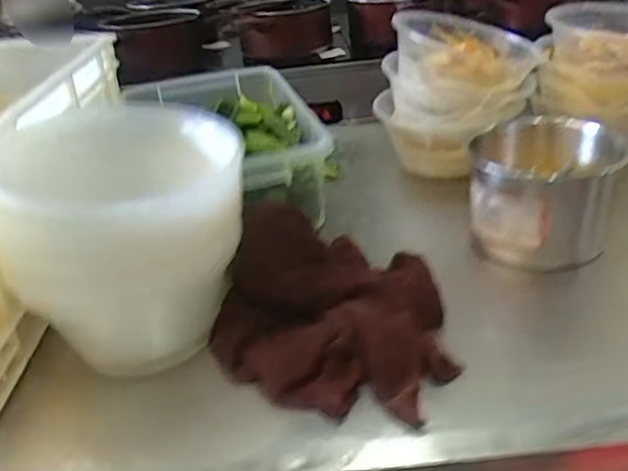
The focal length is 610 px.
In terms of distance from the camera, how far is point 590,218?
51.7cm

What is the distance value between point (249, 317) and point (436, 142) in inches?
13.00

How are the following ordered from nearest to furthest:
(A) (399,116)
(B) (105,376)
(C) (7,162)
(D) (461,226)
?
1. (B) (105,376)
2. (C) (7,162)
3. (D) (461,226)
4. (A) (399,116)

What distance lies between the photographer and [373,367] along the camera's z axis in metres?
0.404

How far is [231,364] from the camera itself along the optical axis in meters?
0.446

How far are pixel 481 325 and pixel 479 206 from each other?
0.344 feet

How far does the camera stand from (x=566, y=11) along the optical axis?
71.8 cm

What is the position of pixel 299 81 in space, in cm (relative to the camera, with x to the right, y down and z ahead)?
(-3.3, -34.6, 137.1)

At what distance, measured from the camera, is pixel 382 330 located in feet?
1.378

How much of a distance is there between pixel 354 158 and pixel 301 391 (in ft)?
1.430

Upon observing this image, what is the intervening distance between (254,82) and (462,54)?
26.9 cm

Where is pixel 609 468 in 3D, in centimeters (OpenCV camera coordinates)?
(18.3, 14.4, 37.6)

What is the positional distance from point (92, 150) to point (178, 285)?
0.174 meters

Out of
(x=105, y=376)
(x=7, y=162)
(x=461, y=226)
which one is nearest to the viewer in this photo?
(x=105, y=376)

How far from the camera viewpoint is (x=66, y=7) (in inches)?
60.78

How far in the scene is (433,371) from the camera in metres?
0.409

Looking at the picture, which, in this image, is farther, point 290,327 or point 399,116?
point 399,116

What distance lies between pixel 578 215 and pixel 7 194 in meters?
0.429

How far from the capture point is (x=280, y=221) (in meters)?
0.521

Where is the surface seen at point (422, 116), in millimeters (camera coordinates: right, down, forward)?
(119, -130, 666)

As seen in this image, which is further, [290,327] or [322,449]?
[290,327]

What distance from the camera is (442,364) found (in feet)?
1.349

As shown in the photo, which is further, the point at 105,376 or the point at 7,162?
the point at 7,162
